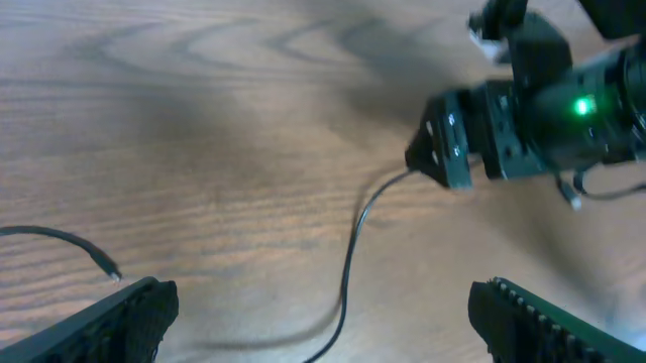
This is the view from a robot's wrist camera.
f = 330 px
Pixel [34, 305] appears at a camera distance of 25.3 centimeters.
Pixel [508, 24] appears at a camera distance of 21.8 centimeters.
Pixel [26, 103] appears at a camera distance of 29.7 centimeters.
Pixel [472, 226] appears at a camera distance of 40.3 centimeters.
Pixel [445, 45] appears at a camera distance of 49.7 centimeters.
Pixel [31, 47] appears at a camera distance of 31.5 centimeters.
